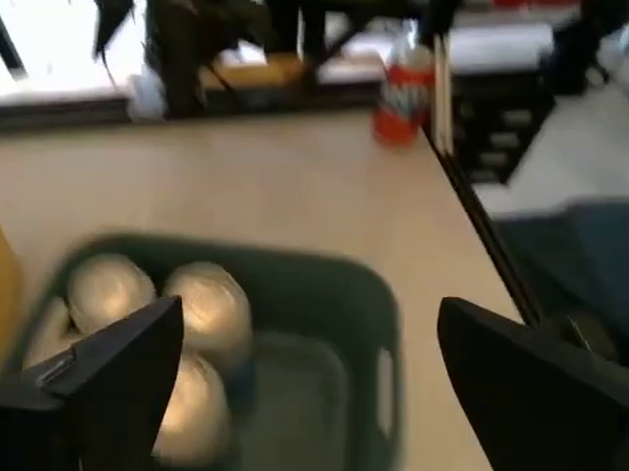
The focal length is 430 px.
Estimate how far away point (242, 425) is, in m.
0.38
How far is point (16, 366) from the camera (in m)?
0.30
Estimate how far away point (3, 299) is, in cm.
41.5
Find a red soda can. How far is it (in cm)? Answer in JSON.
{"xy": [402, 113], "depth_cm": 58.2}
